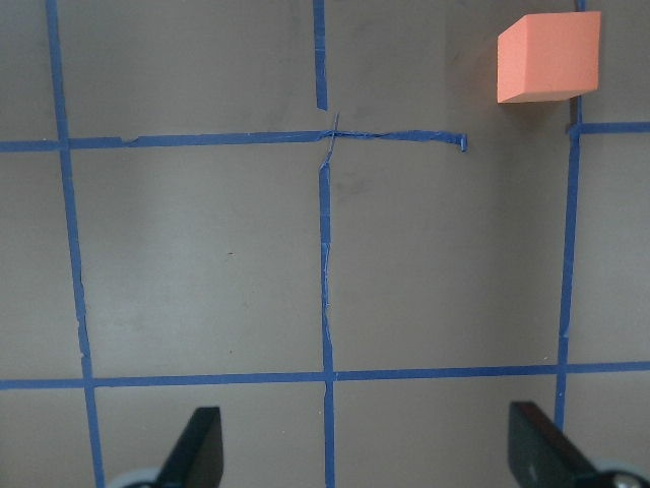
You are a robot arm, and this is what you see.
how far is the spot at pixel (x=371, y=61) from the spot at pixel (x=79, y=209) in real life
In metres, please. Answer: 0.311
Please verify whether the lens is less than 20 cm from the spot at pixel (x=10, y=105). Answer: no
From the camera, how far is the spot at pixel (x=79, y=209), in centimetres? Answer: 45.5
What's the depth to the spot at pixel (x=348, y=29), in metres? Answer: 0.430
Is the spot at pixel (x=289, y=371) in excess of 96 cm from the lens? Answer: no
